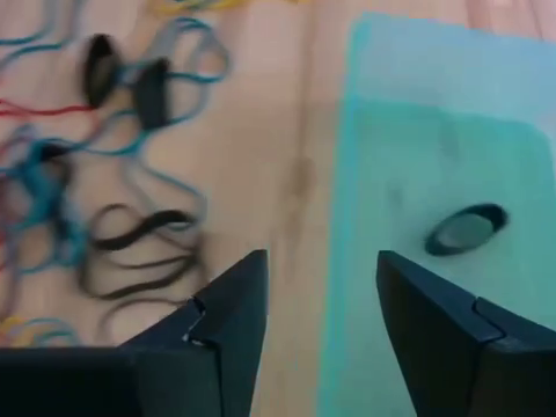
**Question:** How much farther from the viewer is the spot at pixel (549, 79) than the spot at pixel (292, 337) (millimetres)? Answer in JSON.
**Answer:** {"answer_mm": 93}

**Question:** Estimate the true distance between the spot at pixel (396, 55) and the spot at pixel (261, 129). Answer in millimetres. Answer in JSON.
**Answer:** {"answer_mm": 138}

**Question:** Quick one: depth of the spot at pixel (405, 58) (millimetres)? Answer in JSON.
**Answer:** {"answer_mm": 310}

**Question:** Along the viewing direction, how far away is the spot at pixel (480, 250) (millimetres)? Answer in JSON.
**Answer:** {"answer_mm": 244}

